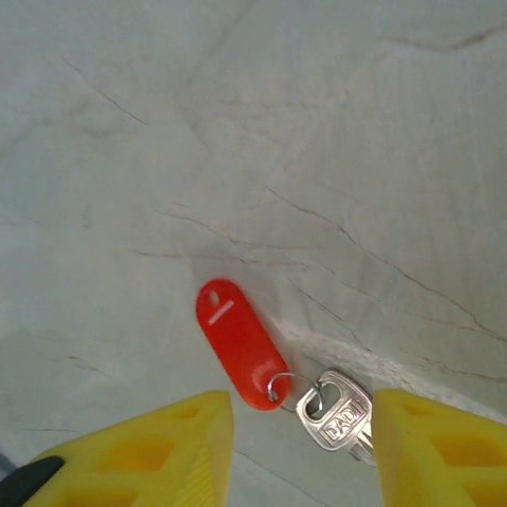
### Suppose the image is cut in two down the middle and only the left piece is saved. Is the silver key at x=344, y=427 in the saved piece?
no

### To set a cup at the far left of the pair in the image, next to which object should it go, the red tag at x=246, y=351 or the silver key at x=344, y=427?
the red tag

